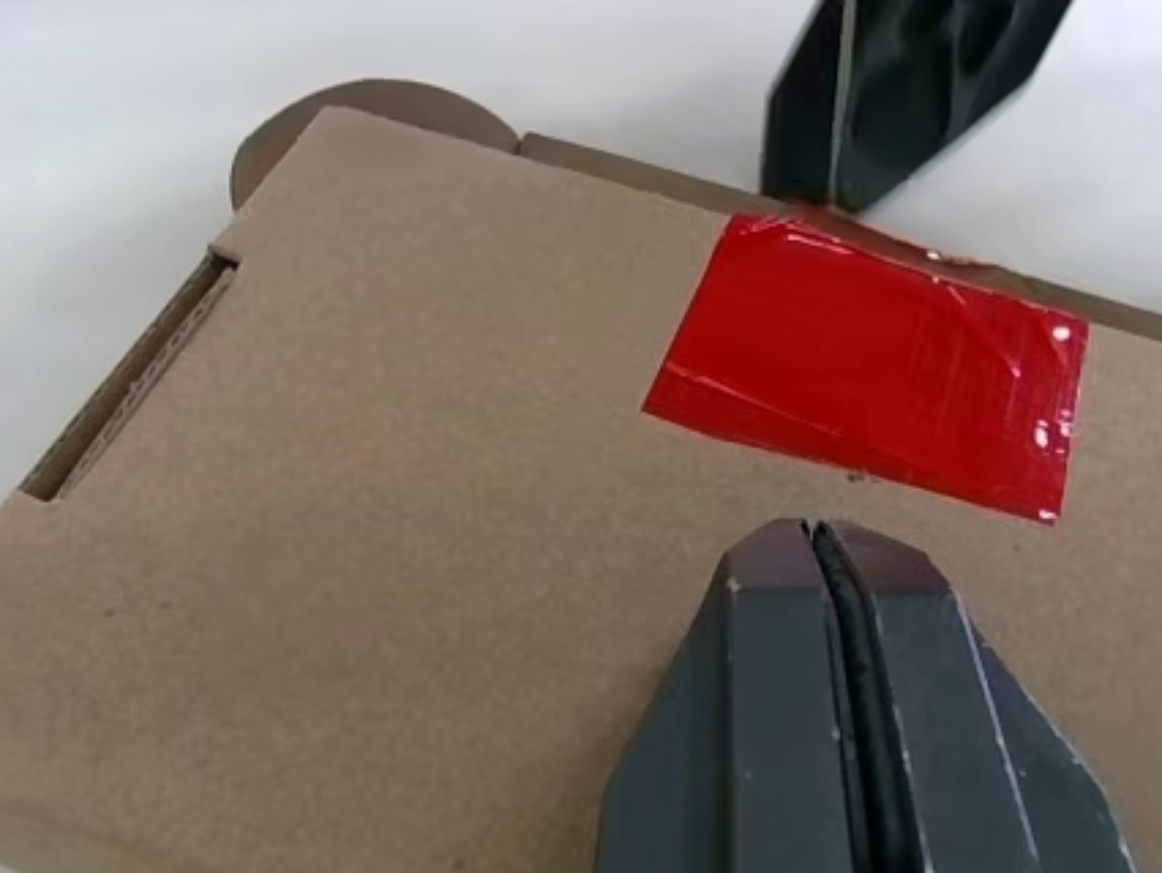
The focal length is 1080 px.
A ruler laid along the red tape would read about four centimetres.
